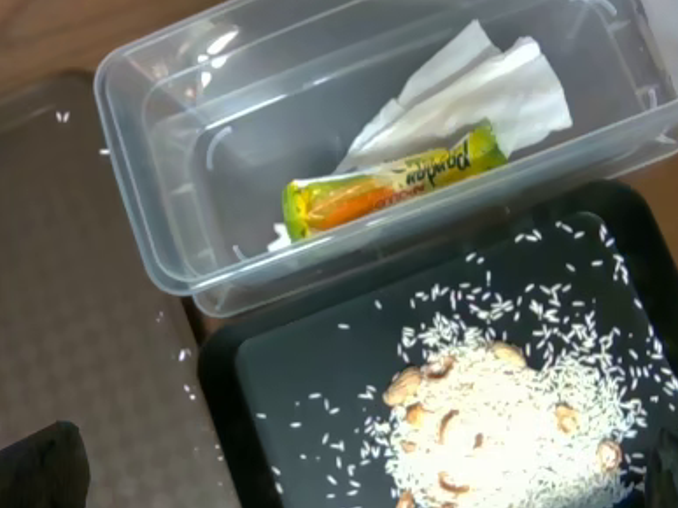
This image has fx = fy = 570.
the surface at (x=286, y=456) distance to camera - 34.6 cm
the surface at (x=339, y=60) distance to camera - 36.9 cm
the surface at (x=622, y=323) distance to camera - 33.1 cm
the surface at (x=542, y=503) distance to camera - 32.1 cm
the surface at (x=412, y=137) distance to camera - 33.9 cm
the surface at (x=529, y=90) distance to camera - 33.4 cm
